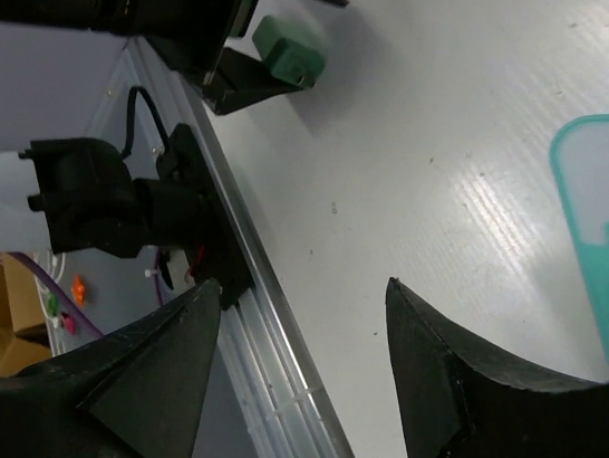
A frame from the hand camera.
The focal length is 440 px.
Question: Depth of point (257, 16) from the viewer?
Options: 8.2 inches | 29.7 inches | 15.6 inches
Answer: 15.6 inches

Question: distance point (257, 16) and point (107, 234)
Options: 9.1 inches | 16.8 inches
Answer: 9.1 inches

Question: Tell me the distance between point (79, 165) and point (567, 349).
Options: 25.1 inches | 13.5 inches
Answer: 13.5 inches

